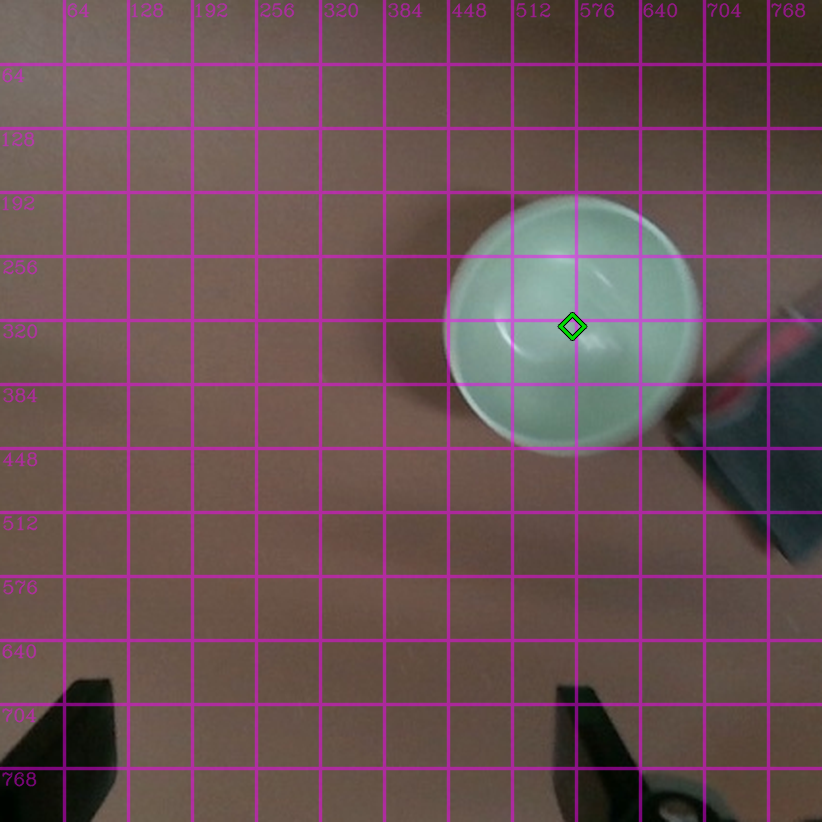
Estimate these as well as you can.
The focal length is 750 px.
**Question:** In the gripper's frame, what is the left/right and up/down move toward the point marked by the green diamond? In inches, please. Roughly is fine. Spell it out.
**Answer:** Right by four inches, up by three inches

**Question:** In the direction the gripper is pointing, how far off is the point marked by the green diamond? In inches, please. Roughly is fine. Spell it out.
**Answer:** Ten inches

